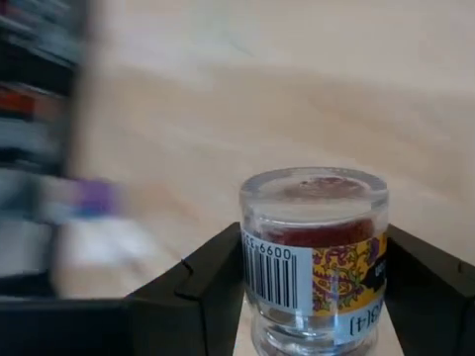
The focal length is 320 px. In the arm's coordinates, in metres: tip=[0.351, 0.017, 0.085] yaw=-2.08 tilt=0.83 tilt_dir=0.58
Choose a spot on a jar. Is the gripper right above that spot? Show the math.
Jar: at (314, 223)
Where the gripper would land: (406, 214)
Offset right in the picture ≈ 0.023 m (as if seen from straight overhead; perspective puts the point's pixel left of the landing spot)
Offset up in the picture ≈ 0.010 m (as if seen from straight overhead; perspective puts the point's pixel below the landing spot)
Picture right, in the arm's axes = (cos(yaw), sin(yaw)) = (cos(-2.08), sin(-2.08)) = (-0.487, -0.873)
Picture up, in the arm's axes = (-sin(yaw), cos(yaw)) = (0.873, -0.487)
Move = offset right * picture right + offset up * picture up = 0.023 * (-0.487, -0.873) + 0.010 * (0.873, -0.487) = (-0.002, -0.025) m
New position = tip + move = (0.351, 0.017) + (-0.002, -0.025) = (0.349, -0.008) m
Length of the move = sqrt((-0.002)^2 + (-0.025)^2) = 0.025 m
Lined up (within 0.02 m)? 0.025 >= 0.02, so no
